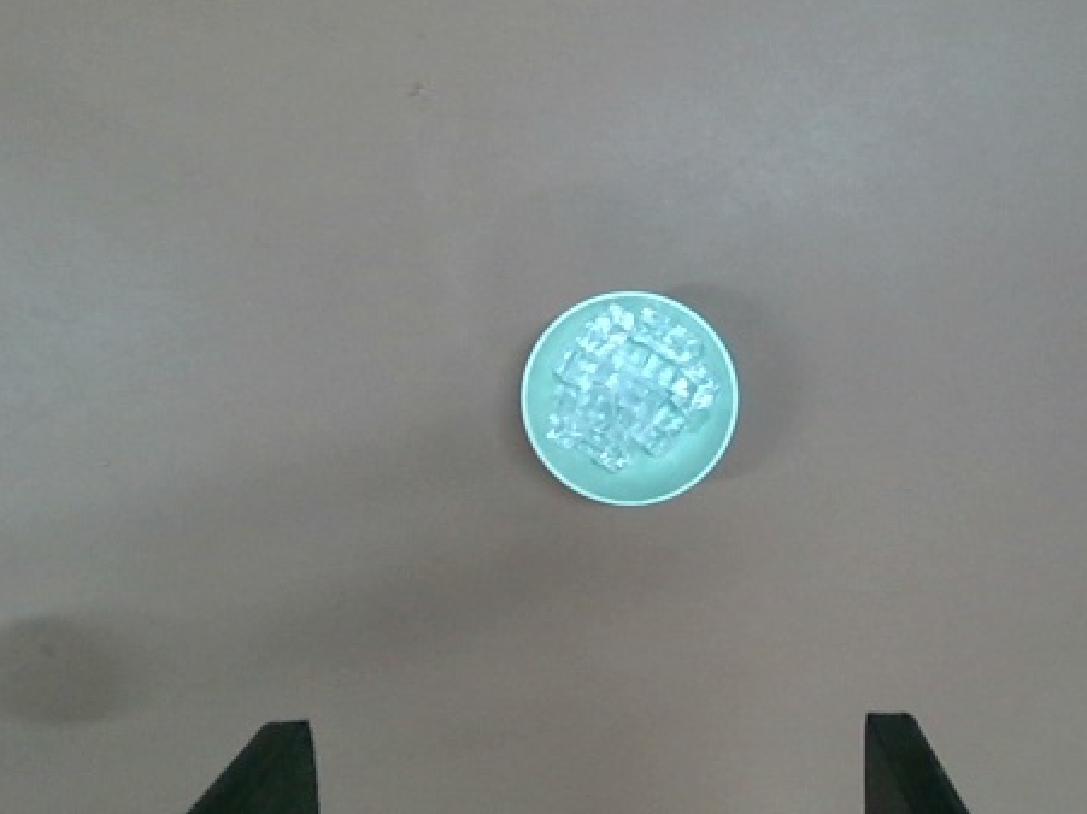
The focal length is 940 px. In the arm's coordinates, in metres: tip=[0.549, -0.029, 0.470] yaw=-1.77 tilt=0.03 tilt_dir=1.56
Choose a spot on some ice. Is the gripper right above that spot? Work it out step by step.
Ice: at (625, 396)
Going straight down, the gripper lands at: (652, 403)
Gap right in the image ≈ -0.017 m
Gap up in the image ≈ 0.006 m
Image right, in the arm's axes = (cos(yaw), sin(yaw)) = (cos(-1.77), sin(-1.77)) = (-0.198, -0.980)
Image up, in the arm's axes = (-sin(yaw), cos(yaw)) = (0.980, -0.198)
Move = gap right × image right + gap up × image up = -0.017 × (-0.198, -0.980) + 0.006 × (0.980, -0.198) = (0.009, 0.015) m
Goal = tip + move = (0.549, -0.029) + (0.009, 0.015) = (0.558, -0.014) m
Distance to move = √(0.009² + 0.015²) = 0.017 m
Lined up (within 0.02 m)? 0.017 < 0.02, so yes
